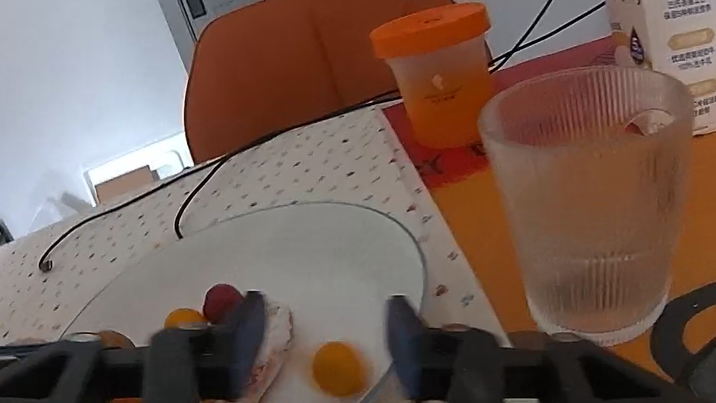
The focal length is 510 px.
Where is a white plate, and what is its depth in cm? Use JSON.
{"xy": [333, 263], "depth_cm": 28.0}
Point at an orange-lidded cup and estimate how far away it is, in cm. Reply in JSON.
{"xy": [435, 52], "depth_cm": 38.0}
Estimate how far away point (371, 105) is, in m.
0.59
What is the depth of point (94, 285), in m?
0.40
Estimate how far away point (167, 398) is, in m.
0.07
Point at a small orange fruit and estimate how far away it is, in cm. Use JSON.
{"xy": [337, 364], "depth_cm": 19.5}
